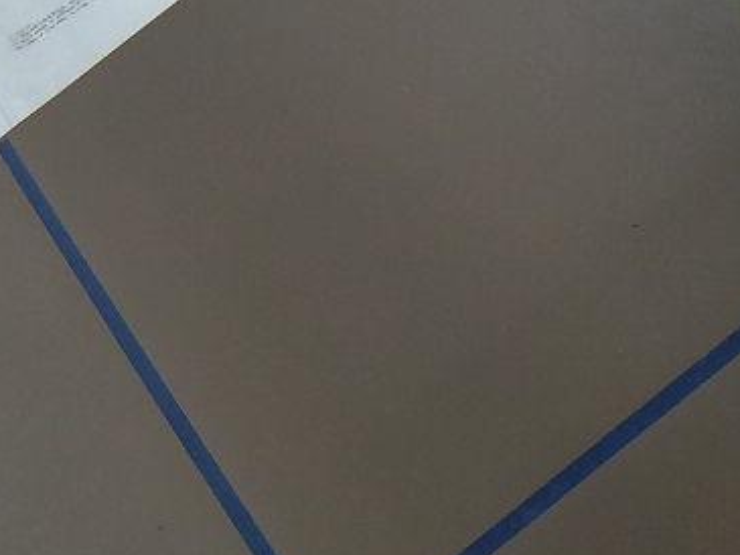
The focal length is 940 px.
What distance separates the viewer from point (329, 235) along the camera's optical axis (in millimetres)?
538

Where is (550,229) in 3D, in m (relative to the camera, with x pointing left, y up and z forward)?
(-0.097, 0.026, 0.508)

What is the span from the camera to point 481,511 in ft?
1.524

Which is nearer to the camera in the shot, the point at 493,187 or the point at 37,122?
the point at 493,187

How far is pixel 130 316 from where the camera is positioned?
0.549 m

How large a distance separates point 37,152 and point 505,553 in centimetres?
38.6

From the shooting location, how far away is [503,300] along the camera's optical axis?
1.640ft

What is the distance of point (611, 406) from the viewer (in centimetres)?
46.8

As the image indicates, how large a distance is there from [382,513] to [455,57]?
10.58 inches

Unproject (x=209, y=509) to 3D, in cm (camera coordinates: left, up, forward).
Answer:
(8.4, -12.3, 49.6)

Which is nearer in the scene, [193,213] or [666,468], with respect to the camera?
[666,468]

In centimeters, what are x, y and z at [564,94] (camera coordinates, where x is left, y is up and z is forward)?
(-11.0, 10.4, 53.6)

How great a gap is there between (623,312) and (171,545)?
265 mm

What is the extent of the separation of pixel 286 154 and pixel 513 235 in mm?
147

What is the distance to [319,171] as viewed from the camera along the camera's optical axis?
555 mm

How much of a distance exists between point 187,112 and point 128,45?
73 millimetres

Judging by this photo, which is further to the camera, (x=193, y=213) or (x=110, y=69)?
(x=110, y=69)

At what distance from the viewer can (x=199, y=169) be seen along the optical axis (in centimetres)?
57.6

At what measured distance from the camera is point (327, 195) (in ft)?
1.800

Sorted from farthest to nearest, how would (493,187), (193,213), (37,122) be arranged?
(37,122) > (193,213) > (493,187)

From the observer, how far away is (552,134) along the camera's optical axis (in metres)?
0.528

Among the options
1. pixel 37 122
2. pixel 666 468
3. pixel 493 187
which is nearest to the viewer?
pixel 666 468
